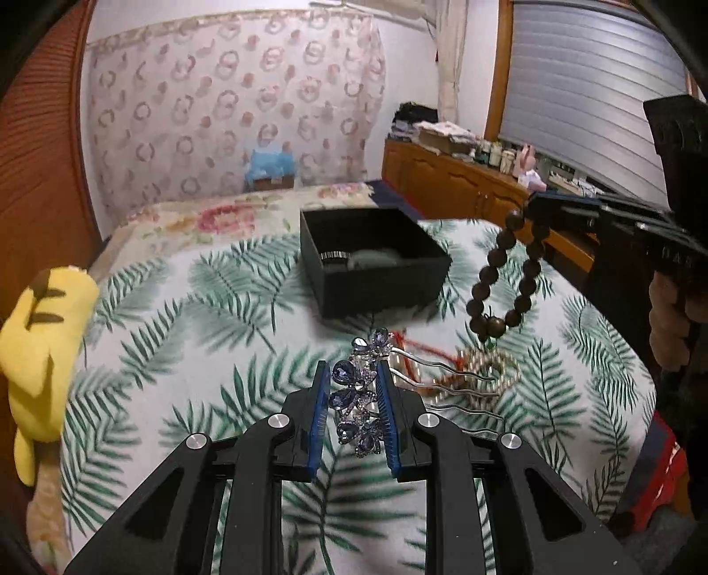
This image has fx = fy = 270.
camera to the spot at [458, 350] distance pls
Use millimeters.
237 millimetres
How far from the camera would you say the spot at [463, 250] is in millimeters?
385 millimetres
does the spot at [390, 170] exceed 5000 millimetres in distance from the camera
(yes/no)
No
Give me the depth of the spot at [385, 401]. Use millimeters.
92 millimetres
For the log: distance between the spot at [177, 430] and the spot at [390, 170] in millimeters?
2381 millimetres
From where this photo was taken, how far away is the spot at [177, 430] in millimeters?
150 millimetres
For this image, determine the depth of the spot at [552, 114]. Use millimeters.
1084 millimetres
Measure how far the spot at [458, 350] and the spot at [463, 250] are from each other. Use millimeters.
205 millimetres
